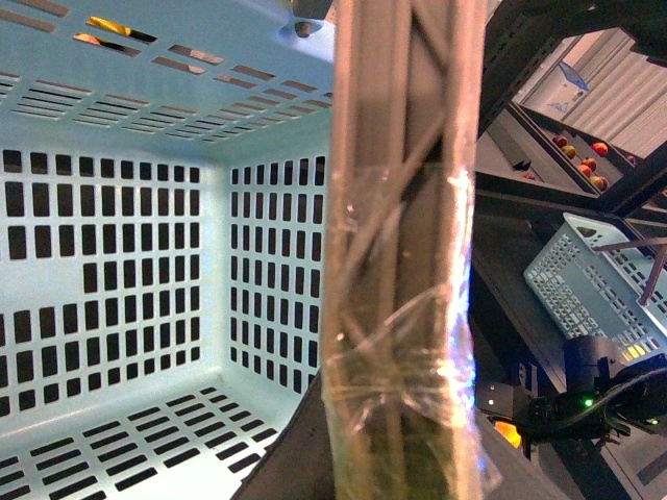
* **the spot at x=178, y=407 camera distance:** 331 mm.
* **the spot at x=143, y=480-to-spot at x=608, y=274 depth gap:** 644 mm.
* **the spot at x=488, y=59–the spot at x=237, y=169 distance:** 660 mm.
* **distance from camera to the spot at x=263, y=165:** 326 mm.
